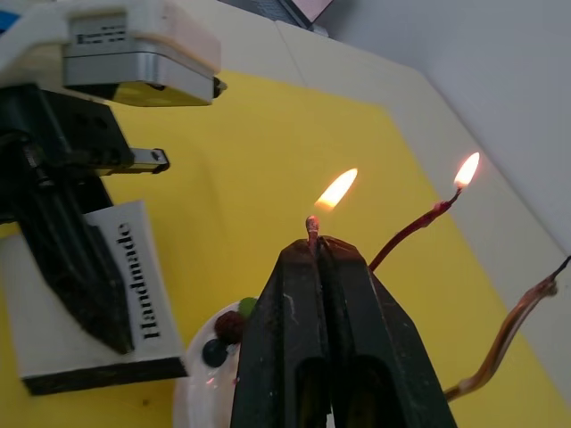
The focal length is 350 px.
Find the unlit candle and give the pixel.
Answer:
[509, 326]

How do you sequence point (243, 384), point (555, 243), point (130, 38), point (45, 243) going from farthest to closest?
1. point (555, 243)
2. point (45, 243)
3. point (130, 38)
4. point (243, 384)

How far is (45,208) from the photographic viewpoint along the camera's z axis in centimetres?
13.0

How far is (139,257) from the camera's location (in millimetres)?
137

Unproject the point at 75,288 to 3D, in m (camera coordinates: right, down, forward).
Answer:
(-0.080, 0.030, 0.131)

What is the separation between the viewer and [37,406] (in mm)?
153

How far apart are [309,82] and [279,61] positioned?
53 mm

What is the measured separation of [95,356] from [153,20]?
13.1cm

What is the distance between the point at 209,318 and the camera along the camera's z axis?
0.22 meters

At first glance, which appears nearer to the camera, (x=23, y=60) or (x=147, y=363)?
(x=23, y=60)

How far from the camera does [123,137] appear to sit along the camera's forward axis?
0.16 m

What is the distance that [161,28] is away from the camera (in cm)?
10.9

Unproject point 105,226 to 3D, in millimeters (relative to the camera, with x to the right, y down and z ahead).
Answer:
(-72, 6, 139)

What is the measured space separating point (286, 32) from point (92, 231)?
55.4cm

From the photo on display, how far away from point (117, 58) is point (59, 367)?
12.9cm

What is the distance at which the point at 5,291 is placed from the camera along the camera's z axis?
15.2 centimetres

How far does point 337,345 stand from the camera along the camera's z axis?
6.5cm

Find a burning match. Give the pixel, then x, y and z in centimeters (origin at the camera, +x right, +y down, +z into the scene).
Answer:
(311, 226), at (0.8, 0.5, 11.1)

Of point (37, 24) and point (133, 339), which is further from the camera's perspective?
point (133, 339)
